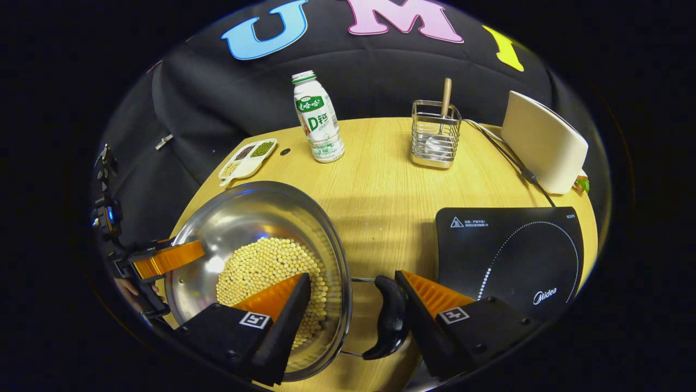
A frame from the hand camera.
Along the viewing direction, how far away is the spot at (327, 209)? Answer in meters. It's about 0.261 meters away.
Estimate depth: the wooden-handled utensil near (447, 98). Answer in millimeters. Maybe 236 millimeters.
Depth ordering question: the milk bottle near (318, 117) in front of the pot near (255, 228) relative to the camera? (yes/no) no
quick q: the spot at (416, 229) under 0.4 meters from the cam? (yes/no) yes
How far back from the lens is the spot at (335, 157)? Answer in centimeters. Depth: 33.1 centimeters.
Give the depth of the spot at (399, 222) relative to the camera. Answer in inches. Roughly 8.8 inches.
